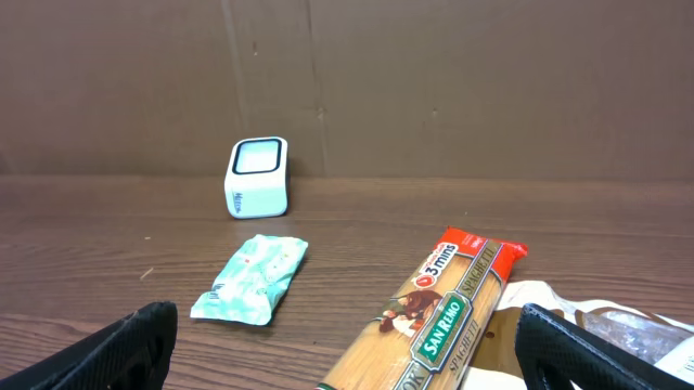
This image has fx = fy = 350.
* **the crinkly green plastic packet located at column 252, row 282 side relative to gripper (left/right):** left
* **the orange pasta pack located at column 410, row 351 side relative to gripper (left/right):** right
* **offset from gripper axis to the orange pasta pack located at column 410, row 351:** right by 5cm, down by 14cm
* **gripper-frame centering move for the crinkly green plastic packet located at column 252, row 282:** left by 9cm, down by 16cm
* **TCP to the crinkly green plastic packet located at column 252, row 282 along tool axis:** 21cm
